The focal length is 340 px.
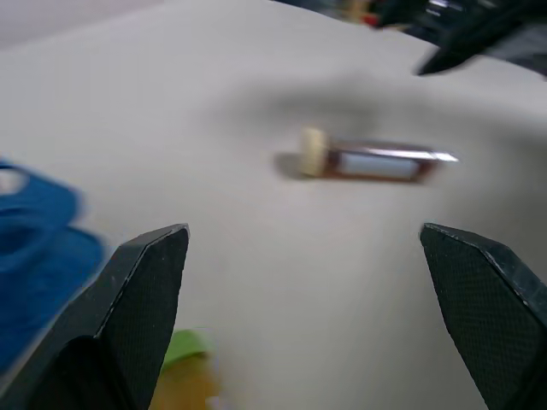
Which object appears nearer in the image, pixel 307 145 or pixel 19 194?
pixel 19 194

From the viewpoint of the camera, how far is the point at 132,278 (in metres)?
0.07

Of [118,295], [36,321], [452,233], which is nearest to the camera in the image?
[118,295]

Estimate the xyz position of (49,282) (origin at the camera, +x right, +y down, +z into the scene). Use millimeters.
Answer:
(-107, 36, 160)

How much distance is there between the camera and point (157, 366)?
7.6 cm

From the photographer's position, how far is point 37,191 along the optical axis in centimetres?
16.7

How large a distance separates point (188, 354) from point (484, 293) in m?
0.10

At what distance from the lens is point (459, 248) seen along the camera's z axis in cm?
8.1

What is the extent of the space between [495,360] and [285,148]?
226 millimetres

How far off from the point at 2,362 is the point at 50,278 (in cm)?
3.7

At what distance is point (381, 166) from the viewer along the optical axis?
25.8 centimetres

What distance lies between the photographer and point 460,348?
0.08m

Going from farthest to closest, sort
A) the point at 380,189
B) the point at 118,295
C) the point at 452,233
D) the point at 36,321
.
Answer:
the point at 380,189 → the point at 36,321 → the point at 452,233 → the point at 118,295

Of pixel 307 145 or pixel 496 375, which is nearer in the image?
pixel 496 375

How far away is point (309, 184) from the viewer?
25.0 cm

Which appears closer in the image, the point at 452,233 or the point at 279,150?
the point at 452,233

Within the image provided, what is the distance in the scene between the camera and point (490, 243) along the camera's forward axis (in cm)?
7.5

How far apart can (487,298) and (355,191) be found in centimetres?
18.3

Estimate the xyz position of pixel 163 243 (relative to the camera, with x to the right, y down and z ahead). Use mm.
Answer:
(-27, 9, 82)

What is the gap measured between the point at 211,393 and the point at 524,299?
112mm

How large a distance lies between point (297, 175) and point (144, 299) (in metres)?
0.20

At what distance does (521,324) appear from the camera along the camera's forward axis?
6.0 centimetres

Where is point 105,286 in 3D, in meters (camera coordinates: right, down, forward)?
(-0.032, 0.015, 0.063)
